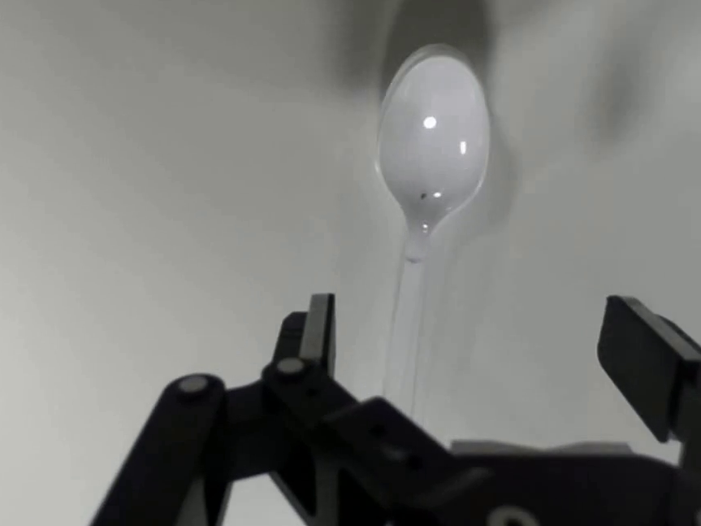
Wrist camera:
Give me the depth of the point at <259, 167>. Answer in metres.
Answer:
0.216 metres.
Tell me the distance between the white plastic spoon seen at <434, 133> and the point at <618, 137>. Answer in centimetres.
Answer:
6.4 centimetres.
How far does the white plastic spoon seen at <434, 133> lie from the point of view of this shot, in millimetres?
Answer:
190 millimetres.
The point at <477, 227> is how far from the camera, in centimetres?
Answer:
20.8 centimetres.
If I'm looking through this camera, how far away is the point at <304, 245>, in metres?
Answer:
0.221 metres.
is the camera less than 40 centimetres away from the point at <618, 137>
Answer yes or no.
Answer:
Yes.
